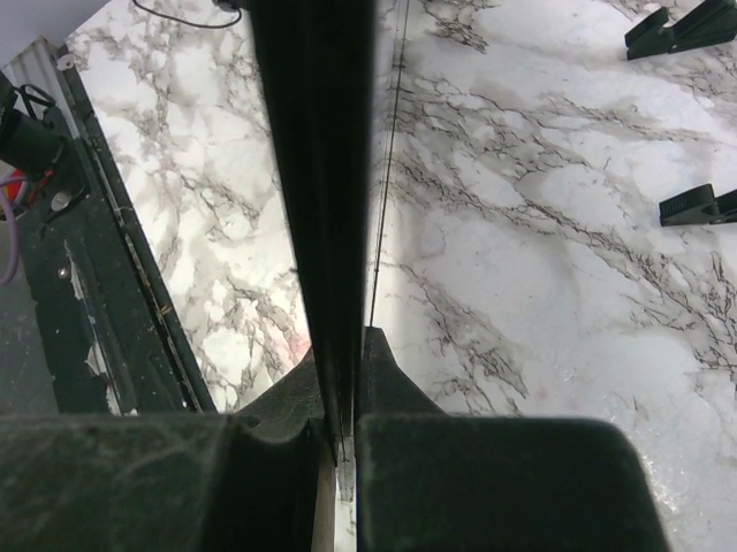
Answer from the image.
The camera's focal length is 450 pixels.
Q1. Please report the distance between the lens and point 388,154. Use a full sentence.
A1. Point 388,154 sits 40.8 cm from the camera.

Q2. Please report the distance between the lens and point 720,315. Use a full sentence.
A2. Point 720,315 sits 27.9 cm from the camera.

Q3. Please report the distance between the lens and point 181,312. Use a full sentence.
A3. Point 181,312 sits 42.3 cm from the camera.

